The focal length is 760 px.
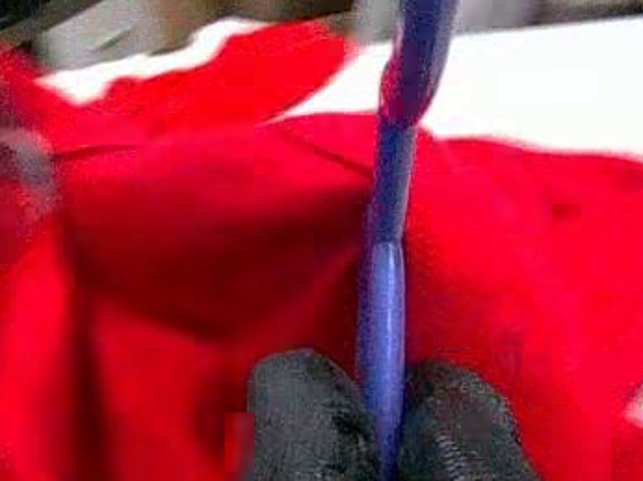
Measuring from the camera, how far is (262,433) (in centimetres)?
7.2

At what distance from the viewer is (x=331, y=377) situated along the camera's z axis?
81mm

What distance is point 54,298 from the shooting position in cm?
16.6

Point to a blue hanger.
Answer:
(398, 121)

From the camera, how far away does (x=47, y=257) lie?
0.172 meters

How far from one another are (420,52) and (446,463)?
4.2cm

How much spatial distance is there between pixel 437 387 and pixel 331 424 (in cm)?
1.7

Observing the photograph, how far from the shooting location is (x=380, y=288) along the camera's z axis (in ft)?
0.319

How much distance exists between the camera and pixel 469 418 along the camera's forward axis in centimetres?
7.6

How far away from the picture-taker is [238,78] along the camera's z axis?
2.113 ft

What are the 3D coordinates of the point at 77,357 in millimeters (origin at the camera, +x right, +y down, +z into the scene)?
(-53, 26, 161)

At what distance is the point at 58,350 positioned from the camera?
158 millimetres

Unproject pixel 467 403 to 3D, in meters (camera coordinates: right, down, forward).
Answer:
(0.016, 0.018, 0.080)
